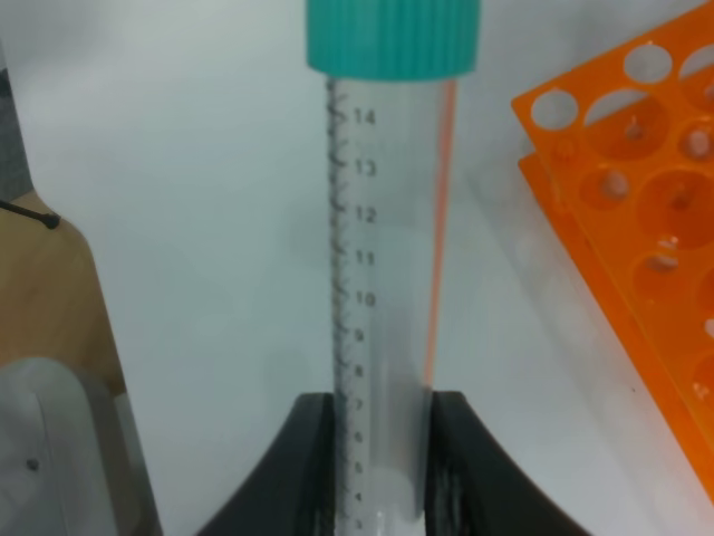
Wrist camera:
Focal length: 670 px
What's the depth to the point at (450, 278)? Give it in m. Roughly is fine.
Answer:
0.28m
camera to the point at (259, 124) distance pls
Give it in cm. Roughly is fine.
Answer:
33cm
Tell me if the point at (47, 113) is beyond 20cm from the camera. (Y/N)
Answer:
Y
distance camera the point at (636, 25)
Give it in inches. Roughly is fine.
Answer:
11in
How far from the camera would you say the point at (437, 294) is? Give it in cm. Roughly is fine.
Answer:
28cm
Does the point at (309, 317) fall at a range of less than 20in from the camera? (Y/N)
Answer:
Y
